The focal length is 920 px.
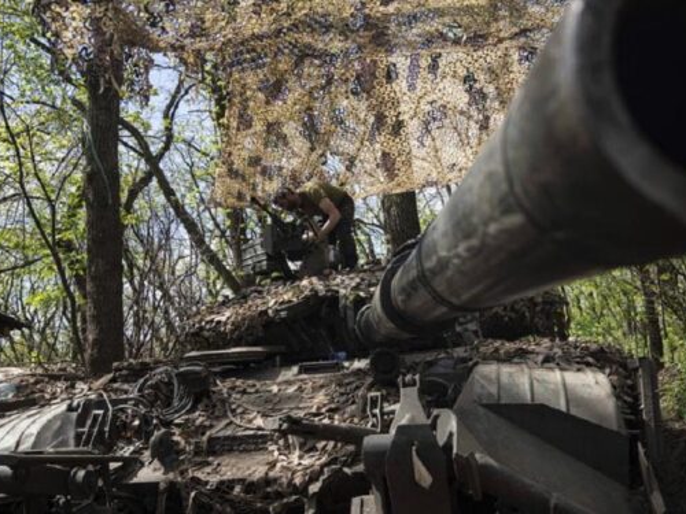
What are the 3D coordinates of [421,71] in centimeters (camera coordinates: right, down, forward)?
(84, -198, 979)

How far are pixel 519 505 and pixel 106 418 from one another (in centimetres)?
260

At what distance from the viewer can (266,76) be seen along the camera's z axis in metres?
10.4

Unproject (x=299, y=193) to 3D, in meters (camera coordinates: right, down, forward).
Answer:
(-0.37, -0.55, 7.99)

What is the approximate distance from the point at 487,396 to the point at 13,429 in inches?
103

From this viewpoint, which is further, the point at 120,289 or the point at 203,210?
the point at 203,210

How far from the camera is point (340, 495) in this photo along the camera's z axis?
4.43m

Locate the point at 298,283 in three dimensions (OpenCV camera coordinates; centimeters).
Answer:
(-33, 19, 675)

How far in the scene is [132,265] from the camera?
62.1ft

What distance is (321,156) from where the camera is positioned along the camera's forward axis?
1087 centimetres

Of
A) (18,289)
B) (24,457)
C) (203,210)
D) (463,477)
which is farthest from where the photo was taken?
(18,289)

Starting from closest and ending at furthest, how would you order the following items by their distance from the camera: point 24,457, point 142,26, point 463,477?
point 463,477 < point 24,457 < point 142,26

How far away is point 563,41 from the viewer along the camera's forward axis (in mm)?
1135

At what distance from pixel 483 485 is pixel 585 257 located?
2348 mm

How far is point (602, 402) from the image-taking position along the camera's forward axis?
458 cm

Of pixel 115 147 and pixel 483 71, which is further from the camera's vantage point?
pixel 115 147

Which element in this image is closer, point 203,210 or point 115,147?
point 115,147

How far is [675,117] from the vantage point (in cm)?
132

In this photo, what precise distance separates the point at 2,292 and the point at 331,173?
21404 mm

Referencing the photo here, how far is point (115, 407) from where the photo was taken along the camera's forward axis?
17.5ft

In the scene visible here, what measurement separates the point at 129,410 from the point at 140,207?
20670 millimetres

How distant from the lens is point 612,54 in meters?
1.11

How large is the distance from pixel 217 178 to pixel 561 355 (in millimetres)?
7334
